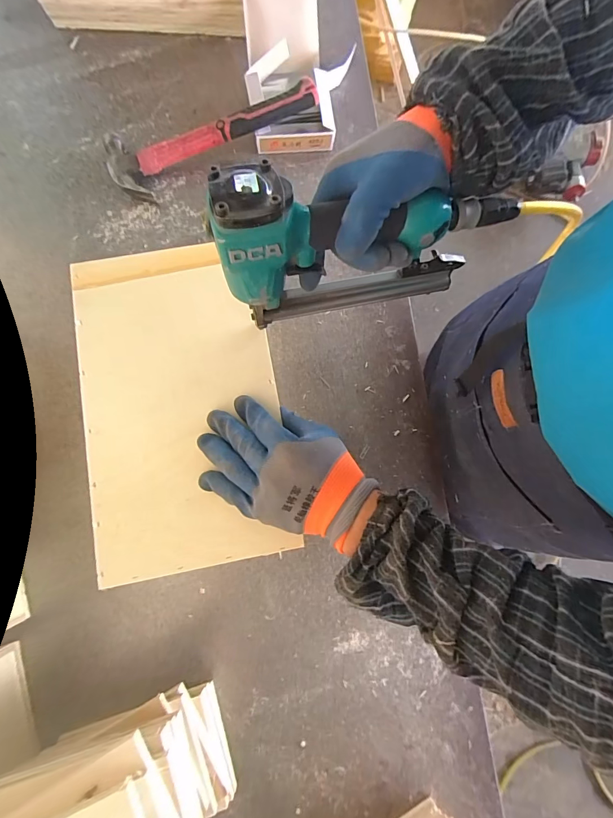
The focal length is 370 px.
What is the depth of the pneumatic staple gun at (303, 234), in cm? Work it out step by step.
Edges: (218, 250), (519, 205)
Physical span ≈ 26.9 cm
Apparent span = √((519 - 218)² + (250 - 205)²) = 304 px
Distance from the camera = focal length × physical span / apparent span = 370 × 26.9 / 304 = 32.7 cm
